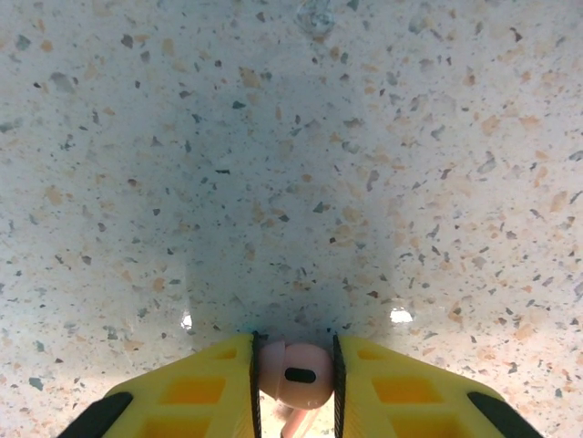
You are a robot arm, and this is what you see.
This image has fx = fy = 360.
> Less than 4 cm between the lens and point (72, 306)? True or false?
false
> Camera-wise, point (48, 413) or point (144, 119), which is closer?
point (144, 119)
> Report the point-to-point distance between point (536, 27) and point (72, 306). No need to be exact.
roughly 13 cm
> How far away does point (41, 229) sit from the point where this was shot? No need to be exact.
roughly 8 cm
> How far from the camera would you say point (549, 236) is? No need to be exact.
roughly 9 cm
